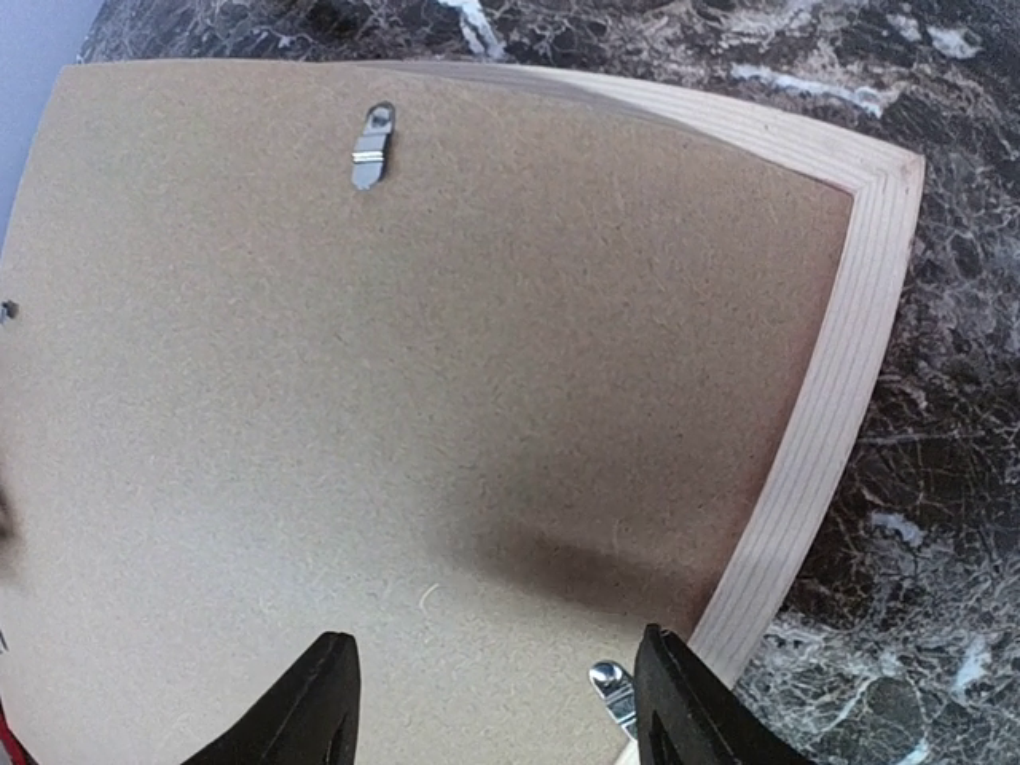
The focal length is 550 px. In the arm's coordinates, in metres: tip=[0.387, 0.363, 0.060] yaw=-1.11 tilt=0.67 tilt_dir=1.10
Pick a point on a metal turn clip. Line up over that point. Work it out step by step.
Metal turn clip: at (370, 158)
Going straight down, the gripper lands at: (546, 617)
Gap right in the image ≈ -0.044 m
Gap up in the image ≈ 0.113 m
Image right, in the arm's axes = (cos(yaw), sin(yaw)) = (cos(-1.11), sin(-1.11)) = (0.445, -0.896)
Image up, in the arm's axes = (-sin(yaw), cos(yaw)) = (0.896, 0.445)
Move = gap right · image right + gap up · image up = -0.044 · (0.445, -0.896) + 0.113 · (0.896, 0.445) = (0.082, 0.090) m
Goal = tip + move = (0.387, 0.363) + (0.082, 0.090) = (0.469, 0.453) m
Distance to move = √(0.082² + 0.090²) = 0.122 m
Lined up before the move (within 0.02 m)? 0.122 ≥ 0.02, so no
